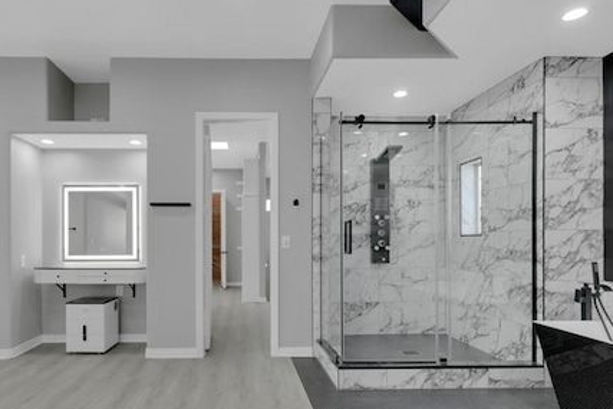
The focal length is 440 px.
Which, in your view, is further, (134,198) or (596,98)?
(134,198)

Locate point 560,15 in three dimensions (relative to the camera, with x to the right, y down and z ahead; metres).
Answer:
(1.57, -1.18, 3.11)

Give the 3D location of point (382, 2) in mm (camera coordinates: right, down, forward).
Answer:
(546, -1517, 3563)

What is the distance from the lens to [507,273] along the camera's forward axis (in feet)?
13.3

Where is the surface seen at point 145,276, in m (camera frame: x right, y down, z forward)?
(-1.66, 0.74, 4.27)

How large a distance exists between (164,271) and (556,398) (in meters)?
3.32

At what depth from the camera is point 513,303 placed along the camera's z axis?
3971 millimetres

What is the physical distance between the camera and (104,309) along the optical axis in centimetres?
415

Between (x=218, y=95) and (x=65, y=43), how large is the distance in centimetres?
147

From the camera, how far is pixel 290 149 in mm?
4421

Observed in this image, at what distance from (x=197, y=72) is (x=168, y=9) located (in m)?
0.91

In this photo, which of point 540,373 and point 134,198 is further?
point 134,198

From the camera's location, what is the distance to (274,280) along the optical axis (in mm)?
4252

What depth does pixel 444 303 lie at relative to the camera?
3.90 meters

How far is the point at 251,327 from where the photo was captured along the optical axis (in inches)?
220

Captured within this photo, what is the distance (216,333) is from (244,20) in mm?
3517

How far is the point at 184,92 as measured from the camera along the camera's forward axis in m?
4.30

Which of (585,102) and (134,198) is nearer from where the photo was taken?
(585,102)

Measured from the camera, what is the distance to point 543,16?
311cm

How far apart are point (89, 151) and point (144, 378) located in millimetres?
2788

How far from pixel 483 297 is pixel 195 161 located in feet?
9.74
